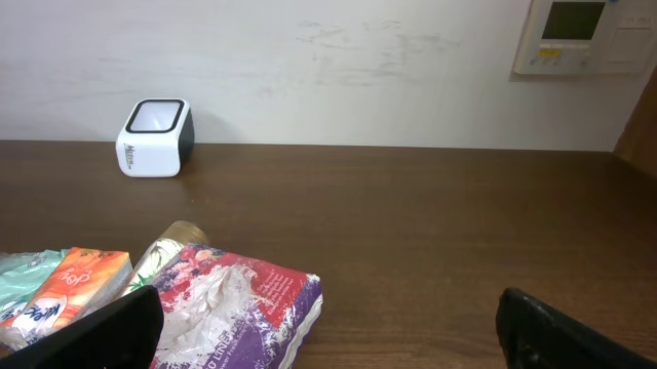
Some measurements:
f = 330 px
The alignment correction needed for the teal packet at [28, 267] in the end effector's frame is 25 centimeters to the left and 11 centimeters down.
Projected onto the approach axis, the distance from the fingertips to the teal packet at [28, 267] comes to 15 centimeters.
